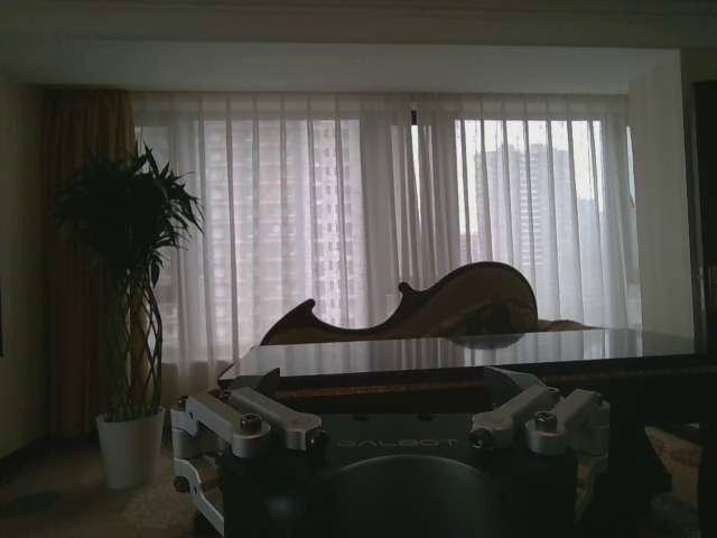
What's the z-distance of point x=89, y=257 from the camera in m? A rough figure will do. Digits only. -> 2.8
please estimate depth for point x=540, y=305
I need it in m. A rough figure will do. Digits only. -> 3.2
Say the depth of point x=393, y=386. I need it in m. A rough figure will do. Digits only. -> 0.9
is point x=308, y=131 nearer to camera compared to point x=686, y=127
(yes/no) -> No.
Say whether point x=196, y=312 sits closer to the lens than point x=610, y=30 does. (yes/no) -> No.
